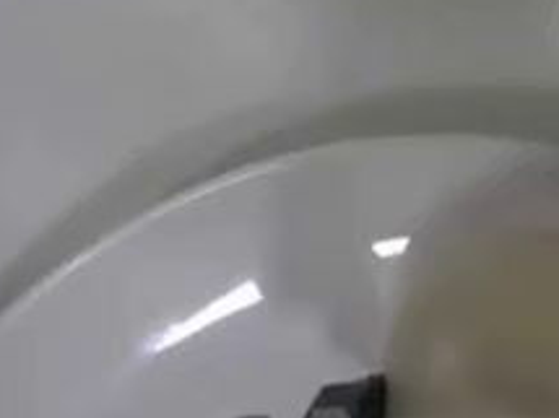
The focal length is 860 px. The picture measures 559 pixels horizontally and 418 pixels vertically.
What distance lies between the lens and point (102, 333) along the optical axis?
0.792ft

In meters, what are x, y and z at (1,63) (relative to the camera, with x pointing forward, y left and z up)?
(0.277, 0.078, 0.043)

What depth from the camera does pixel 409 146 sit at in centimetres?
22.6

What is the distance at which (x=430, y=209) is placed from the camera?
0.230 metres

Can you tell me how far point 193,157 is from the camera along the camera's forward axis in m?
0.263

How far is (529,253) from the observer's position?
0.235 meters

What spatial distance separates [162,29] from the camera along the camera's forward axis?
0.270 metres

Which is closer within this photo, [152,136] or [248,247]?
[248,247]

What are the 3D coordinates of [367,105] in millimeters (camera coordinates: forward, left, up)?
(257, -27, 31)

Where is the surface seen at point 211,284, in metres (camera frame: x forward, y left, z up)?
(0.240, 0.016, -0.020)

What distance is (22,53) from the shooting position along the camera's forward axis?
27.6 centimetres

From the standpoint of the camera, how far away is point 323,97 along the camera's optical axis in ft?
0.851

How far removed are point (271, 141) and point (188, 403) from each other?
0.077m

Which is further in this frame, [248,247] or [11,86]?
[11,86]

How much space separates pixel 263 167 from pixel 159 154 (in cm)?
4.4

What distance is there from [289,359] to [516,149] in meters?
0.083

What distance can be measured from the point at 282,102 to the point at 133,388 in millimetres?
90

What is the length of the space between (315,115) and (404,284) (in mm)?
60

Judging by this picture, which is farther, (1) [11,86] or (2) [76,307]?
(1) [11,86]

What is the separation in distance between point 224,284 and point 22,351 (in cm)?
5.2

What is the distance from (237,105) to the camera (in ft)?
0.864
